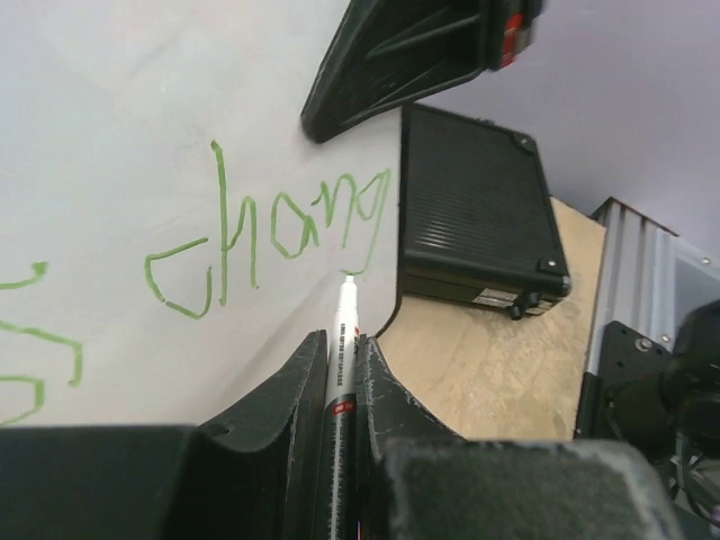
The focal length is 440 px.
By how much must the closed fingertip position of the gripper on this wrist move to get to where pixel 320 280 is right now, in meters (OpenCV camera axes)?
(-0.017, -0.021, 0.082)

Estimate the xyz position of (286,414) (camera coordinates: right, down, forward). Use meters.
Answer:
(-0.014, 0.025, 0.077)

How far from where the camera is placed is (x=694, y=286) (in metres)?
0.513

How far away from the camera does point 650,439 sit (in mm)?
341

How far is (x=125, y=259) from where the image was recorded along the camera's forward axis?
0.495 ft

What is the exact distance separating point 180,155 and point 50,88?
39 millimetres

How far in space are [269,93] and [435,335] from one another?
27.5cm

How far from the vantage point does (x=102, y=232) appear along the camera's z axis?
0.461ft

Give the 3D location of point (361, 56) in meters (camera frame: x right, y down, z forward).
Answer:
(-0.002, -0.079, 0.159)

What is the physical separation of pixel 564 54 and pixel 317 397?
509mm

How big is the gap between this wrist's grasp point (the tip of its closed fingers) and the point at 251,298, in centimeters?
7.2

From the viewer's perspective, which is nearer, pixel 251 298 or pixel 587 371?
pixel 251 298

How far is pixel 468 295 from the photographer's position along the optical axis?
1.258 feet

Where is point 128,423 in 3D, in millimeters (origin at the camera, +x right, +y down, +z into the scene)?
(-106, 66, 192)

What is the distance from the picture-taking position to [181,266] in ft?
0.551

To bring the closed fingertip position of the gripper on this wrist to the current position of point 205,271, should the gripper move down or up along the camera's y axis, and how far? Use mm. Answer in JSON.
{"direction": "up", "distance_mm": 25}

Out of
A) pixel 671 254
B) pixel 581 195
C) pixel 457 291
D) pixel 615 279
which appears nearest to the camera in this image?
pixel 457 291

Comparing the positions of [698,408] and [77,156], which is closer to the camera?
[77,156]

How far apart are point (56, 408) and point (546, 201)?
41.0cm

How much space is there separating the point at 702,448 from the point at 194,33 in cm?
37.9

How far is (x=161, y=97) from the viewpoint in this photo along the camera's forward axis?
13.0cm

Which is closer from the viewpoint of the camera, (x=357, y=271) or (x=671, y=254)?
(x=357, y=271)

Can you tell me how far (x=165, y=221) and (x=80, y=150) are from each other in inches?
1.41

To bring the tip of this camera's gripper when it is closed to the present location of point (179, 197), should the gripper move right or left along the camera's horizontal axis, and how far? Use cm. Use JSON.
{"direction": "left", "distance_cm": 5.7}

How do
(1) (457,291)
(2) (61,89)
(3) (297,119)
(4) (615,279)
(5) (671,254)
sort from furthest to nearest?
(5) (671,254), (4) (615,279), (1) (457,291), (3) (297,119), (2) (61,89)

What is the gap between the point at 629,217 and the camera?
1.811 feet

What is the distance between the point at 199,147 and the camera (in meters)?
0.147
